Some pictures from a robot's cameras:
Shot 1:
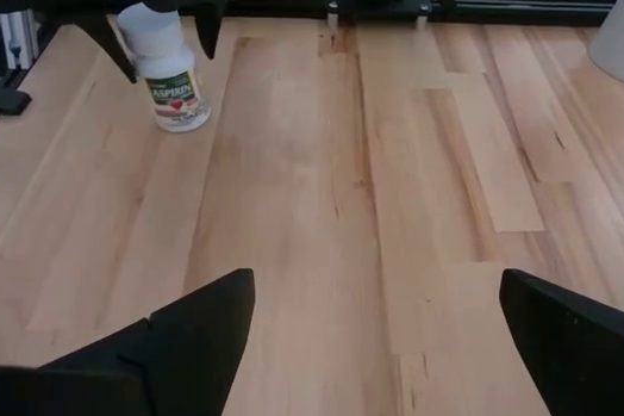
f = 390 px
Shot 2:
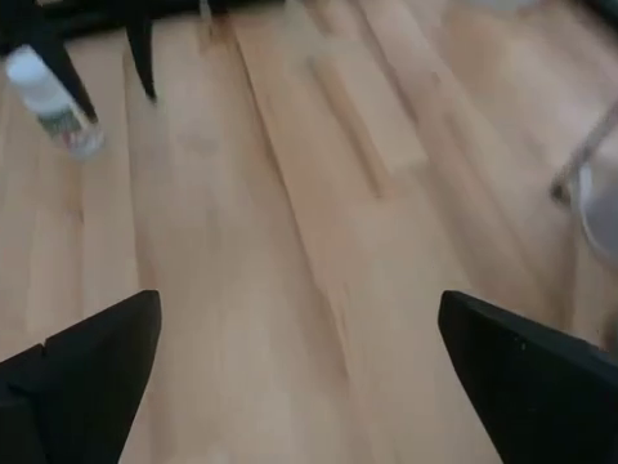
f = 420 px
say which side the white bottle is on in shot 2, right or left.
left
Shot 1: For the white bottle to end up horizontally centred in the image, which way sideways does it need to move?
right
